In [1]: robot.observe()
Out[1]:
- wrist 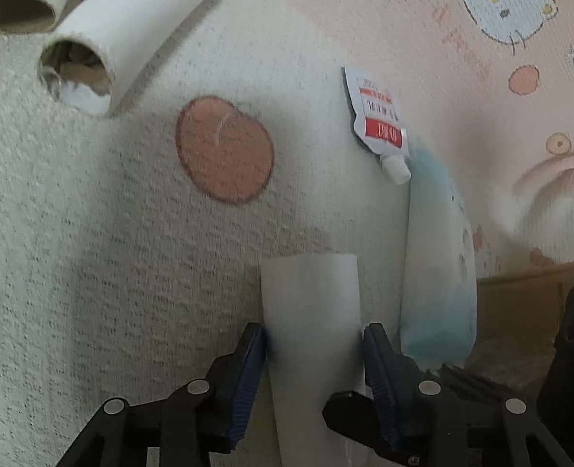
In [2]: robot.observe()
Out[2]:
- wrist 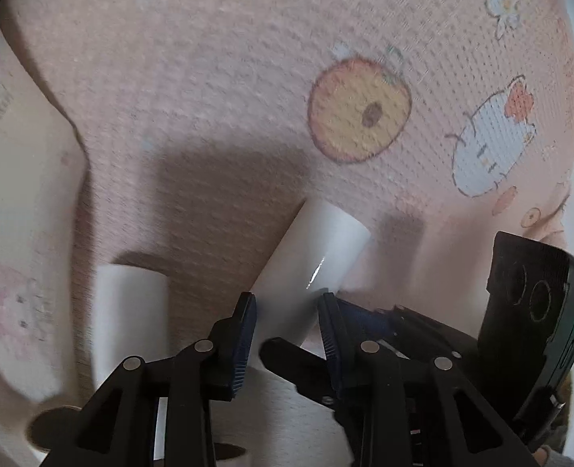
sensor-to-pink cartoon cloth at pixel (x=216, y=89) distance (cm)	8.5
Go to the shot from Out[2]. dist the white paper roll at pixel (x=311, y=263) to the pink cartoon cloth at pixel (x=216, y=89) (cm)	9.1
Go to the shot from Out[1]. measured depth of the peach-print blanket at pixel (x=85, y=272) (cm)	8.6
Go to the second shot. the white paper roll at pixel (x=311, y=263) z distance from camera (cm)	12.3
